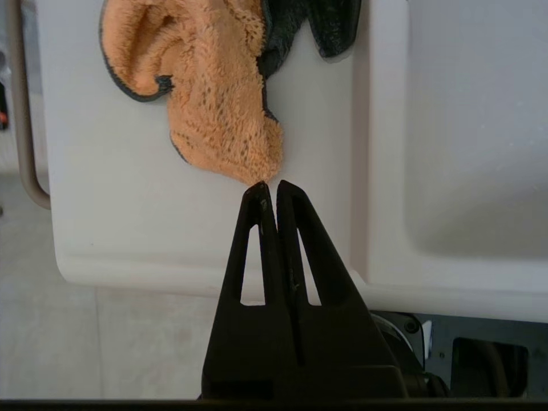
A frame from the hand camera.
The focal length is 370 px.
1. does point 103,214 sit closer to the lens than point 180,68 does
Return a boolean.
false
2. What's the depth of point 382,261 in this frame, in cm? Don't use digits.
eighteen centimetres
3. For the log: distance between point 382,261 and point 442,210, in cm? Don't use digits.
eight centimetres
